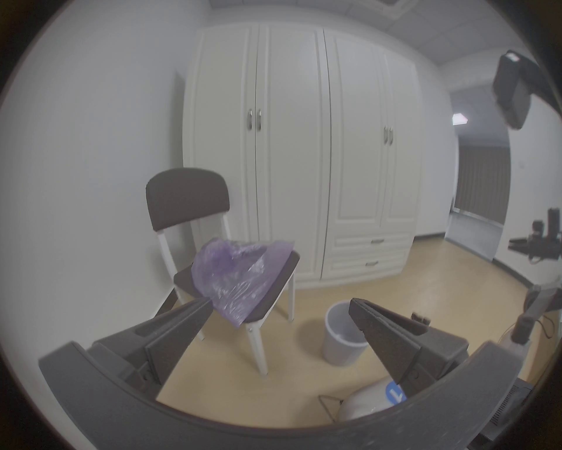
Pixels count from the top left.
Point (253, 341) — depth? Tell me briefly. It's 38.0 cm away.
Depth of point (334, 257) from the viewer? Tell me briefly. About 95.2 cm from the camera.
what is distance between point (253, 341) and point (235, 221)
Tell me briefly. Best guess: 59.7 cm.
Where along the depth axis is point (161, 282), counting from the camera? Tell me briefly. Close to 73.7 cm.
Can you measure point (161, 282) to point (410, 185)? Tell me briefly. Around 174.8 cm.
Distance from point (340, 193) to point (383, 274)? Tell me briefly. Best guess: 79.0 cm.
